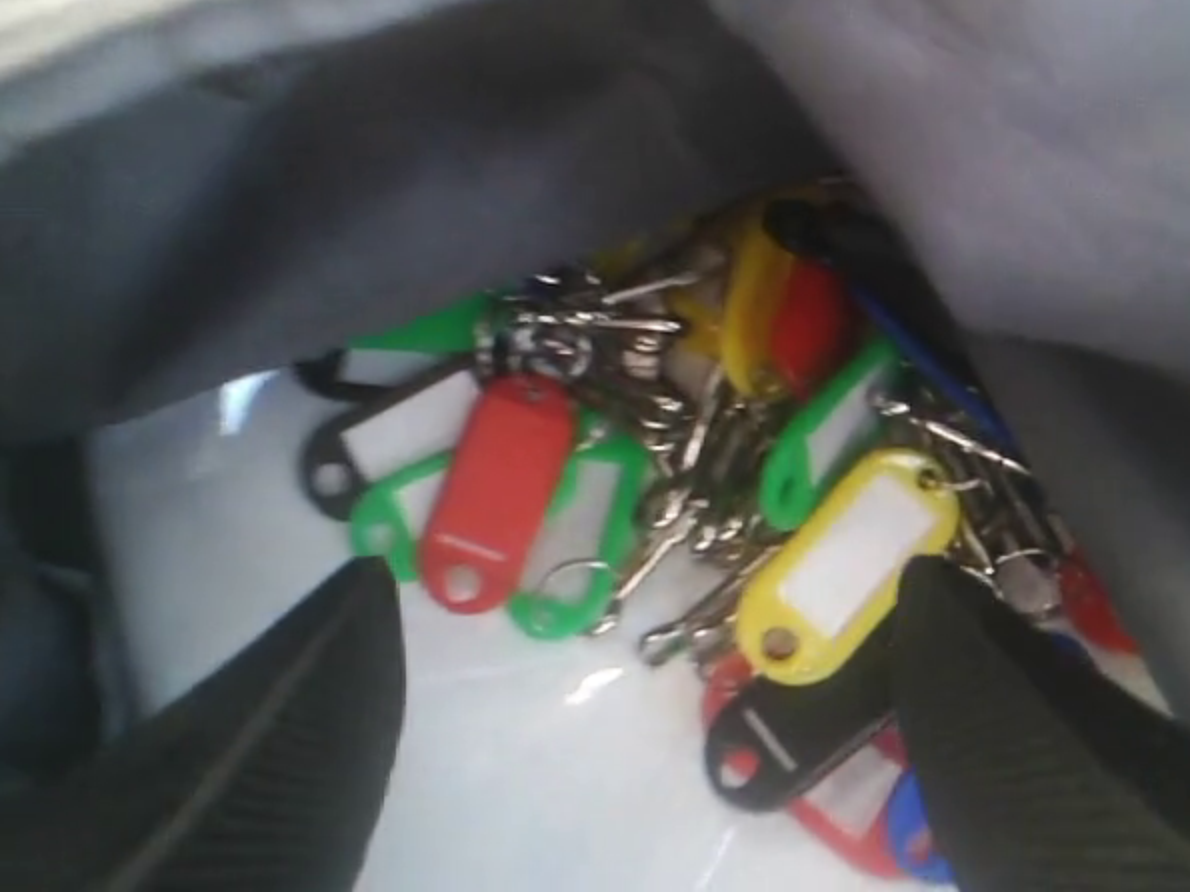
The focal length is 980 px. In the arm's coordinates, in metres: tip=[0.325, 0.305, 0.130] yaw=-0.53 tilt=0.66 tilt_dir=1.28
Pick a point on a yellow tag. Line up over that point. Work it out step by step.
Yellow tag: pixel (829, 587)
Going straight down, the gripper lands at: (701, 651)
Gap right in the picture ≈ 0.023 m
Gap up in the picture ≈ 0.011 m
Picture right, in the arm's axes = (cos(yaw), sin(yaw)) = (cos(-0.53), sin(-0.53)) = (0.863, -0.506)
Picture up, in the arm's axes = (-sin(yaw), cos(yaw)) = (0.506, 0.863)
Move = gap right · picture right + gap up · picture up = 0.023 · (0.863, -0.506) + 0.011 · (0.506, 0.863) = (0.025, -0.002) m
New position = tip + move = (0.325, 0.305) + (0.025, -0.002) = (0.350, 0.303) m
Length of the move = √(0.025² + (-0.002)²) = 0.025 m
Lined up already (within 0.02 m)? 0.025 ≥ 0.02, so no
